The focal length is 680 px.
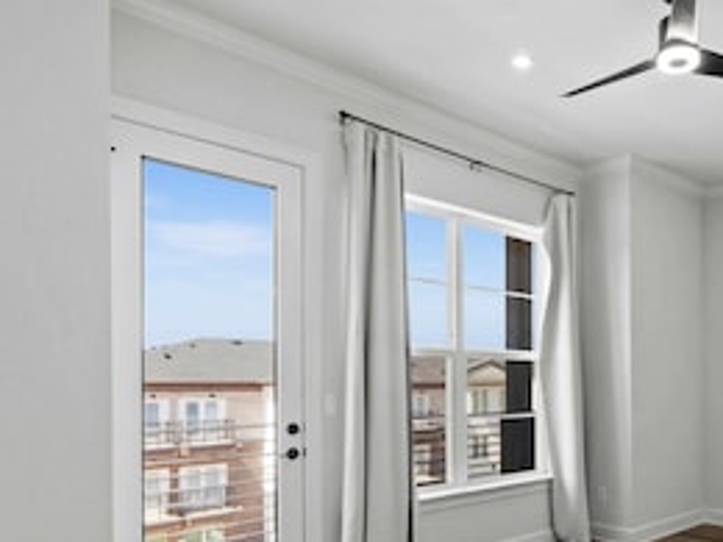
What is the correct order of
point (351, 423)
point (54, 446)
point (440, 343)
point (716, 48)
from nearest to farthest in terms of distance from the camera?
point (54, 446) → point (716, 48) → point (351, 423) → point (440, 343)

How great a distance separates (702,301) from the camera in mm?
5352

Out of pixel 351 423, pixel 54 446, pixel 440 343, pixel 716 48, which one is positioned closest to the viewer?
pixel 54 446

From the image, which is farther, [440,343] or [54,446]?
[440,343]

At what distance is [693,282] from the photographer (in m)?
5.30

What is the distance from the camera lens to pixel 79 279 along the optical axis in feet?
9.33

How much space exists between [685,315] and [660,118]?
184 cm

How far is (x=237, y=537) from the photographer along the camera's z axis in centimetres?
355

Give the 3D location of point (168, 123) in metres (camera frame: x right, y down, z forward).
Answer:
(-0.80, -0.65, 3.62)

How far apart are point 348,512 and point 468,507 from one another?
101 cm

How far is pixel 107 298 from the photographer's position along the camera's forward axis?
2894 mm

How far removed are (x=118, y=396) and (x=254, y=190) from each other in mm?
1187

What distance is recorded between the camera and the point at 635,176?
495 cm

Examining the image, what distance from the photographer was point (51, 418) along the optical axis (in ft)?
8.99

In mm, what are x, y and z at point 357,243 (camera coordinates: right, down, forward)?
(32, -141, 4011)

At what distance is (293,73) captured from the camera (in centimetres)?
399

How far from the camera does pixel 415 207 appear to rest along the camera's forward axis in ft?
15.0

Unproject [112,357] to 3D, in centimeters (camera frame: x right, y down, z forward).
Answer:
(-93, 37, 312)

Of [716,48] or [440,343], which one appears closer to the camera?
[716,48]

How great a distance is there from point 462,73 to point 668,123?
147cm

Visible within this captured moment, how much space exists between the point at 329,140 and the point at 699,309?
134 inches

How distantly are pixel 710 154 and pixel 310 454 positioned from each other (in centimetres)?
353

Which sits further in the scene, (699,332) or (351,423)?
(699,332)
